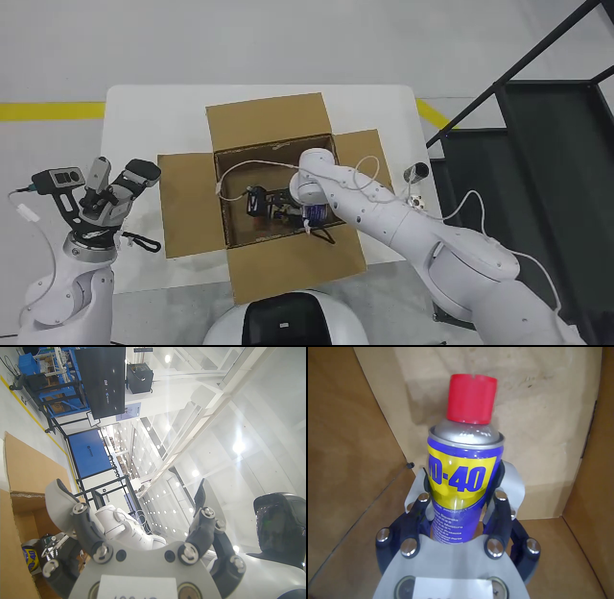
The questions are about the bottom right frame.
closer to viewer pixel x=476, y=383 vs the cardboard box at x=547, y=418: pixel x=476, y=383
the spray can at x=464, y=466 distance from lens (cm): 8
range to pixel x=349, y=470 (cm): 9
pixel x=336, y=394 camera depth (cm): 8
line length the spray can at x=464, y=466 to pixel x=336, y=394 (cm): 11
